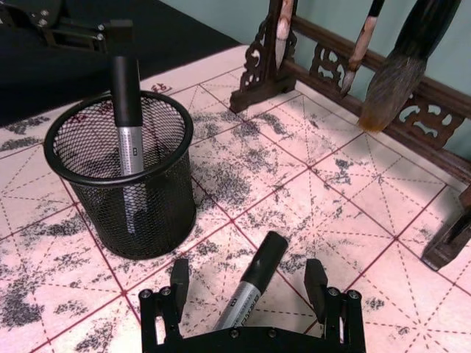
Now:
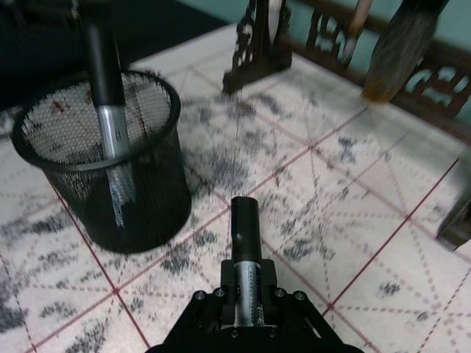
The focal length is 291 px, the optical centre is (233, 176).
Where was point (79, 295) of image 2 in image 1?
[91, 294]
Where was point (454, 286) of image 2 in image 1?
[434, 304]
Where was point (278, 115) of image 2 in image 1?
[281, 134]
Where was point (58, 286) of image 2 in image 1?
[71, 285]
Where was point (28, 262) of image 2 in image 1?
[44, 262]
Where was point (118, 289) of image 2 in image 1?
[126, 291]
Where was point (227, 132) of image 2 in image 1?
[232, 149]
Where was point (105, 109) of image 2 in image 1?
[125, 129]
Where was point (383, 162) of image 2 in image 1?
[377, 185]
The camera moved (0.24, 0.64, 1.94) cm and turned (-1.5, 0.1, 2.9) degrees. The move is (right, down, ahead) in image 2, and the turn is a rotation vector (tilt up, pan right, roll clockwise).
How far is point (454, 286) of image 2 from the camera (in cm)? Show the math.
In image 1: (434, 304)
Lens distortion: small
With the camera's turn undone = (434, 304) rotated by (1.5, -0.1, -2.9) degrees = (437, 285)
Disparity in x = 437 - 454 = -17 px
Pixels from centre = 437 - 233 = 204 px
Depth = (focal length * move right - pixels from centre * move ahead) / disparity = (291 * 0.24 - 204 * 1.94) / (-17) = (69.84 - 395.76) / (-17) = -325.92 / (-17) = 19.2 cm
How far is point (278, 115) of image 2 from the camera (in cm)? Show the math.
In image 1: (281, 134)
Lens distortion: small
With the camera's turn undone = (281, 134) rotated by (1.5, -0.1, -2.9) degrees = (278, 124)
Disparity in y = 124 - 115 = 9 px, too small to triangulate
Depth ≈ 30.5 cm
